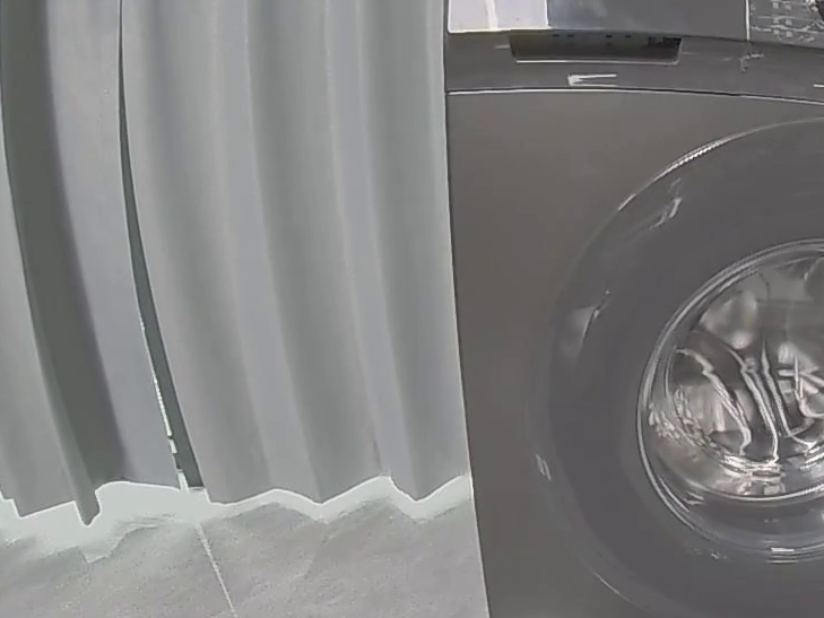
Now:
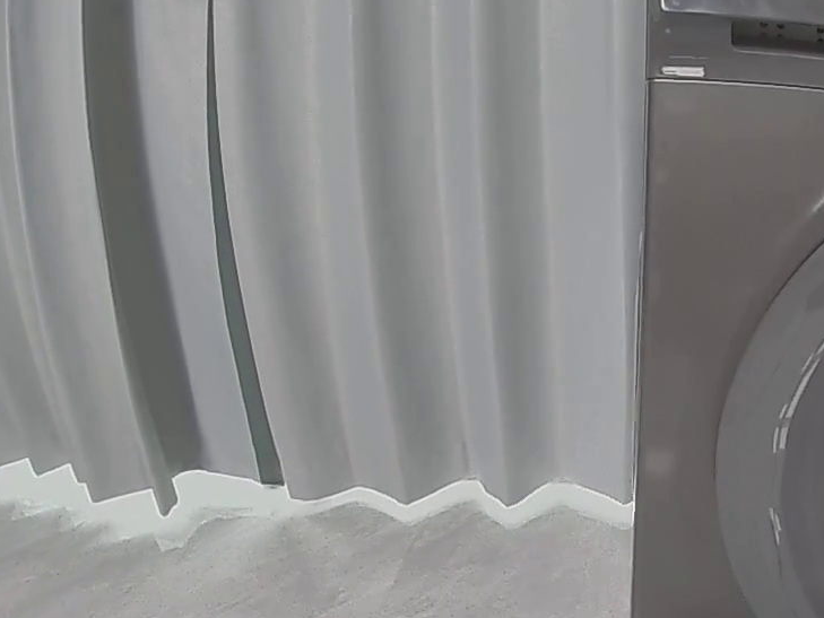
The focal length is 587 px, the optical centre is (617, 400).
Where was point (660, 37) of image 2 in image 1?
[451, 56]
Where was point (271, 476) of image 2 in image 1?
[192, 480]
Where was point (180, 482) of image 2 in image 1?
[103, 493]
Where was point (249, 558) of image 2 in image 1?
[170, 557]
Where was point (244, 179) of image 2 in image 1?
[154, 194]
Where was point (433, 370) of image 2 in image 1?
[338, 370]
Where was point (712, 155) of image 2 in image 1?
[502, 155]
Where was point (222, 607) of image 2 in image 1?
[144, 603]
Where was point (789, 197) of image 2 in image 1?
[573, 187]
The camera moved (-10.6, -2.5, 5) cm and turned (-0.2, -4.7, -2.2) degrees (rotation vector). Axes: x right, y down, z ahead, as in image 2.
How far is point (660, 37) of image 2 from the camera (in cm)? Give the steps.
Same point in image 1: (451, 56)
Lens distortion: too large to triangulate
Depth: about 33.2 cm
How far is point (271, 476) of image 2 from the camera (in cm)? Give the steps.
Same point in image 1: (192, 480)
Lens distortion: too large to triangulate
Depth: about 111.7 cm
